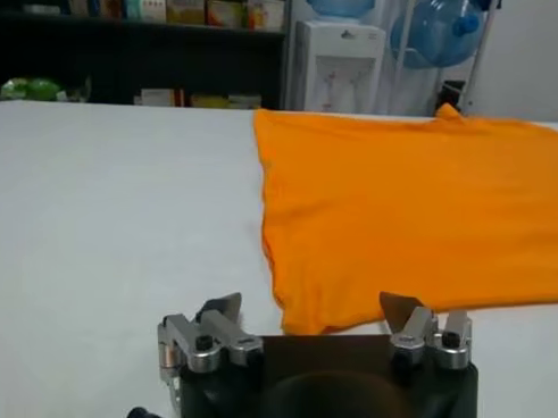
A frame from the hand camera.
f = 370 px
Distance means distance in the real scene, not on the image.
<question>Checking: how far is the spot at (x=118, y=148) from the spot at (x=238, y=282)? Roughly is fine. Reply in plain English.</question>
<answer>Close to 279 mm.</answer>
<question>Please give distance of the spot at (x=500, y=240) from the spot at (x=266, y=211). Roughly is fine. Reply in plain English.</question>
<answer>I'd say 203 mm.</answer>
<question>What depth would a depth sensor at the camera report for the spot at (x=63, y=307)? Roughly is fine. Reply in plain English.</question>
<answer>That's 232 mm.</answer>
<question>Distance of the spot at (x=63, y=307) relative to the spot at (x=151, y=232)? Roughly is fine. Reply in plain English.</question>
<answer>~90 mm</answer>
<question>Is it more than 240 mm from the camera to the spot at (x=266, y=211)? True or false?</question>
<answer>True.</answer>
